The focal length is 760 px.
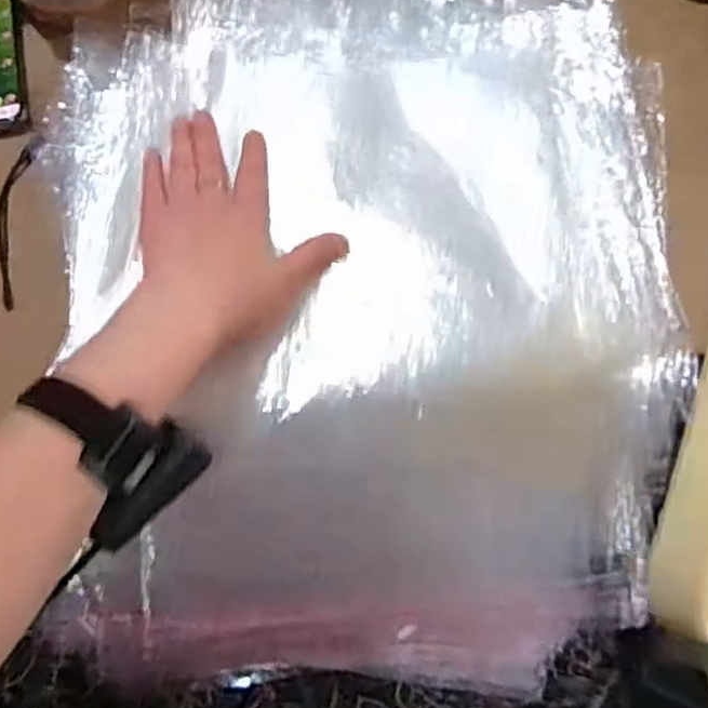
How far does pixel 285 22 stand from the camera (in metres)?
0.560

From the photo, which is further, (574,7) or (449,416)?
(574,7)

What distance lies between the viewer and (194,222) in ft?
1.529

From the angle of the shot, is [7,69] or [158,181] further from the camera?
[7,69]

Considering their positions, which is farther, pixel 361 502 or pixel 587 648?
pixel 587 648

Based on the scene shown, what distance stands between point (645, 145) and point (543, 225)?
0.128m

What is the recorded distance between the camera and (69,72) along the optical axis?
53.8cm

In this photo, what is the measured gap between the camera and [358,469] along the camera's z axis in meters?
0.488

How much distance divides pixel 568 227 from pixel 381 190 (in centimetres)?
13.0

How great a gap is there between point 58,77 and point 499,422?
41.2 cm

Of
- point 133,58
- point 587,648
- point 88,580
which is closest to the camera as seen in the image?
point 88,580

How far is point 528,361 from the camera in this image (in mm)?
498

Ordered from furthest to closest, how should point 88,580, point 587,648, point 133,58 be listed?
point 587,648
point 133,58
point 88,580

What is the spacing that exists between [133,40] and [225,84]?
7.2 cm

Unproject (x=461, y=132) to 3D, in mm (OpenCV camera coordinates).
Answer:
(76, -158, 525)

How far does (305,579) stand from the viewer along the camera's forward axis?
1.616ft

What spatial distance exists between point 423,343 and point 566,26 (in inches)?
11.58

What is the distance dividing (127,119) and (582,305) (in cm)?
33.0

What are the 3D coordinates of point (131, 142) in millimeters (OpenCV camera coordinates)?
(-152, -144, 494)

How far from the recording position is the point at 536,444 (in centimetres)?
50.8

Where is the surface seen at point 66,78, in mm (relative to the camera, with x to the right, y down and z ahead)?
(-218, -207, 538)

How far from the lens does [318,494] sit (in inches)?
19.07

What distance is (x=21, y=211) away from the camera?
511 millimetres
